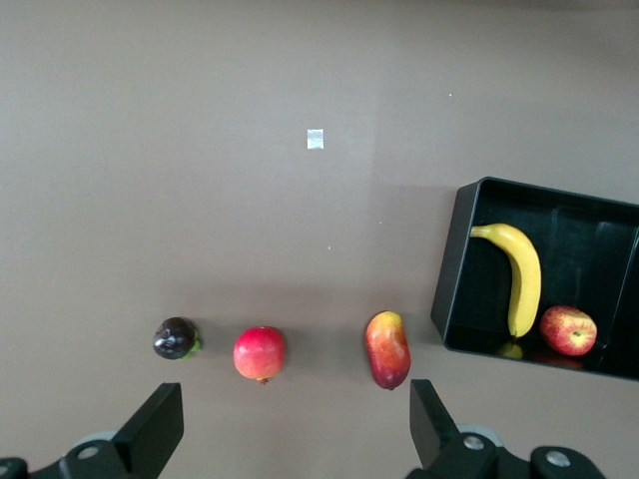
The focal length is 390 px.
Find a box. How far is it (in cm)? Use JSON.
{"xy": [448, 288], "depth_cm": 55.3}
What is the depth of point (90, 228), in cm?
59.8
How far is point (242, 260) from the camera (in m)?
0.607
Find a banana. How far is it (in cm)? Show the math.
Pixel: (520, 274)
Edge pixels: (495, 224), (534, 319)
Size in the image = √((534 − 495)² + (319 − 224)²) = 103 px
Physical size ≈ 16.0 cm
Distance = focal length × physical size / size in the image = 390 × 16.0 / 103 = 60.6 cm
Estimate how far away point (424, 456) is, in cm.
13.0
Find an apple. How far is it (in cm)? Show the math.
Pixel: (568, 329)
Edge pixels: (557, 352), (578, 309)
Size in the image = √((578 − 557)² + (352 − 309)²) = 48 px
Physical size ≈ 7.2 cm
Distance = focal length × physical size / size in the image = 390 × 7.2 / 48 = 58.5 cm
